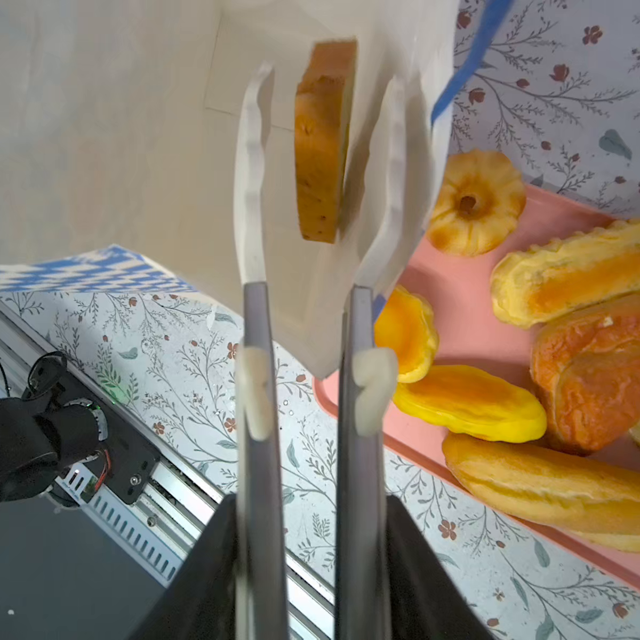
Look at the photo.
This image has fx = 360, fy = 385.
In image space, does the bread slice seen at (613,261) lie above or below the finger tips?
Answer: above
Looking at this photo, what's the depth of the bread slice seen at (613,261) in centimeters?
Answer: 28.4
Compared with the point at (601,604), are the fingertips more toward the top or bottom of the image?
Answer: top
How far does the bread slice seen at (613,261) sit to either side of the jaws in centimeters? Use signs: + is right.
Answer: +24.1
